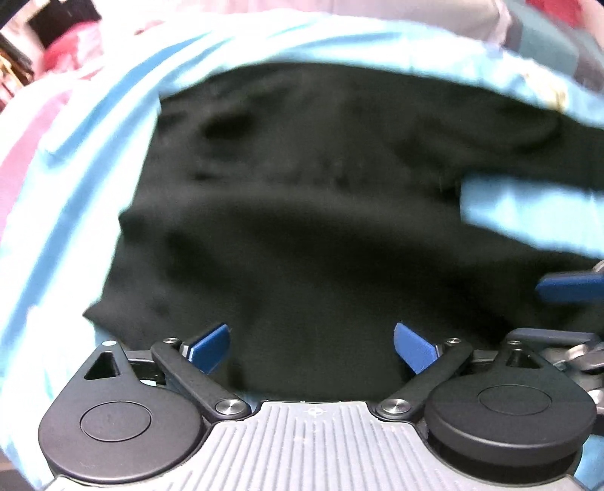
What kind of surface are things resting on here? A light blue and white cloth, like a bedsheet
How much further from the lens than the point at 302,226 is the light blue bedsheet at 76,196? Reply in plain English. 27 millimetres farther.
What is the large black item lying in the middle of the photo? A black garment
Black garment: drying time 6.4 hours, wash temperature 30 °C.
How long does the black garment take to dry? The black garment takes 6.4 hours to dry.
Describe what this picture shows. A gripper with blue-padded fingers is held over a dark piece of clothing spread out on pale fabric, with other cloths around the edges.
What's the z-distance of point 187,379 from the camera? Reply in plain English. 72 millimetres from the camera.
